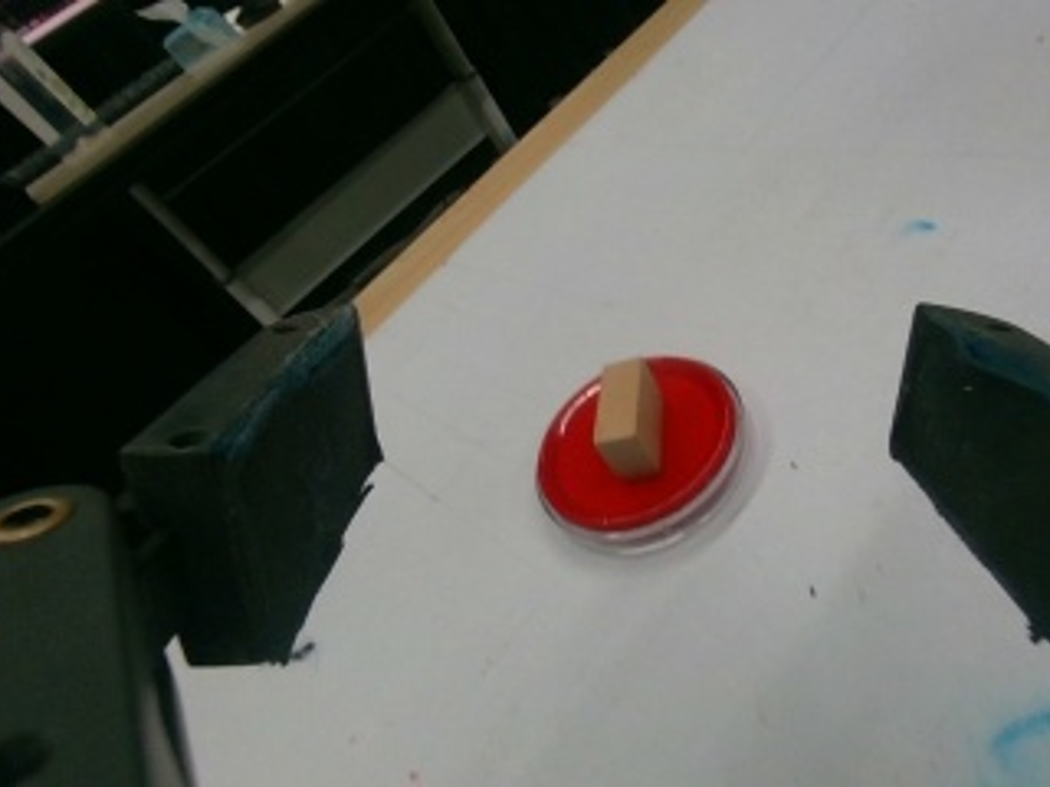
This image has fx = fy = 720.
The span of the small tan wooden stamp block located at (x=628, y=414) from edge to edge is 2.3 cm.
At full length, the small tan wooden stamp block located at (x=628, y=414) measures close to 3.9 cm.
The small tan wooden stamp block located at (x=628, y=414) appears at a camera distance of 23.1 cm.
